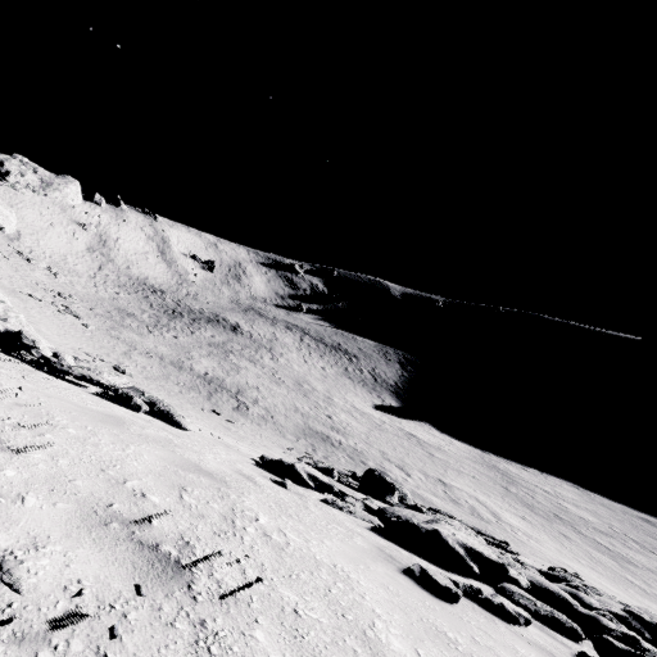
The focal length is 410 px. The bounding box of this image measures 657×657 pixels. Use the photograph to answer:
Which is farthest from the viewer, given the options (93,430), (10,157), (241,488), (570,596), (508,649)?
(10,157)

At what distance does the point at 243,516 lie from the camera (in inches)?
156

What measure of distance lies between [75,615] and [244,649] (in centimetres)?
90

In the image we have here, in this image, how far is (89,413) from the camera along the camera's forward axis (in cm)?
520

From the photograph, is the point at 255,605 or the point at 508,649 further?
the point at 508,649

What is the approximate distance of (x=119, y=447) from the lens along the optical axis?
4.24 m

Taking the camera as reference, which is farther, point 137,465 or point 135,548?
point 137,465

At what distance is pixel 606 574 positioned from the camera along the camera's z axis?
26005 mm

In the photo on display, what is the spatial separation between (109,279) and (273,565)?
74847 mm

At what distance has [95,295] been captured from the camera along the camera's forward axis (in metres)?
54.3

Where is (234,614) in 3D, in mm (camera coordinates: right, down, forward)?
(-578, 1710, 2588)

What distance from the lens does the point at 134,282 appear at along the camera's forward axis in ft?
239

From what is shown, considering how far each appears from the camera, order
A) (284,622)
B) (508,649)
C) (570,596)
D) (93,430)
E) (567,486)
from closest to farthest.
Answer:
(284,622) → (508,649) → (93,430) → (570,596) → (567,486)

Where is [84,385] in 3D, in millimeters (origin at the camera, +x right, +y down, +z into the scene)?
(-5027, 1162, 8252)

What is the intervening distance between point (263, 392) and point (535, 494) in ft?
85.9

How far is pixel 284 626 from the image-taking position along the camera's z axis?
2.69m

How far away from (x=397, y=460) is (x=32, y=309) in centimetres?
3150

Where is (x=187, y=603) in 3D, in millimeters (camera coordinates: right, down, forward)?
(-828, 1596, 2483)

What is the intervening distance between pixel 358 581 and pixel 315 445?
26170mm

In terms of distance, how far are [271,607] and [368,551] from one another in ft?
8.27

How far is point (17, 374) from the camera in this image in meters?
5.58

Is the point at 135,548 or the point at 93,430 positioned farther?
the point at 93,430

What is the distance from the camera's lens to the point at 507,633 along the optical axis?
14.4 ft
